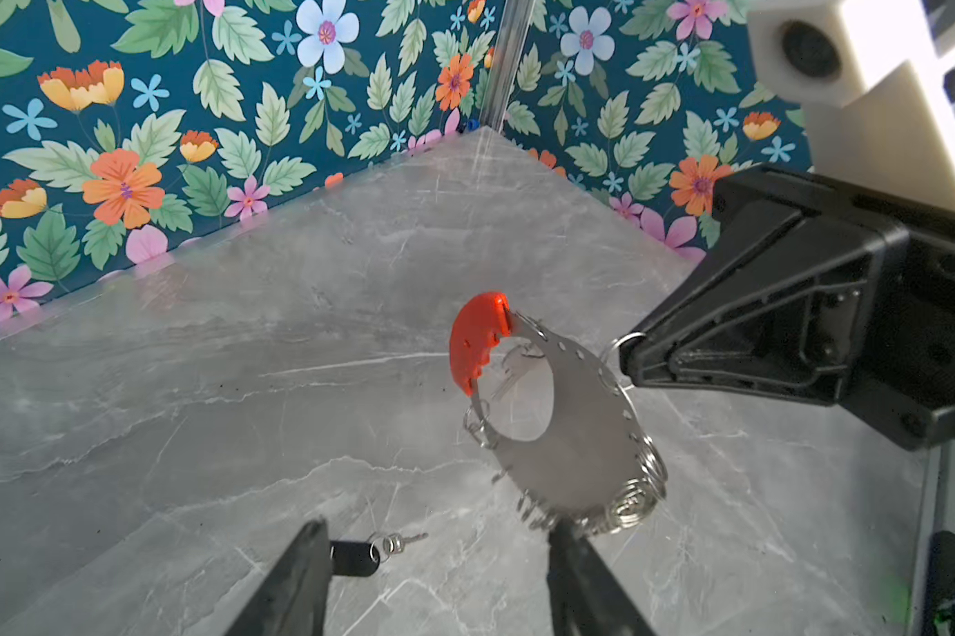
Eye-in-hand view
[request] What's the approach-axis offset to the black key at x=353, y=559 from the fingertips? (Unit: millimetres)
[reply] 165 millimetres ahead.
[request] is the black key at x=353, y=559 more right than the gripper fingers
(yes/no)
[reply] No
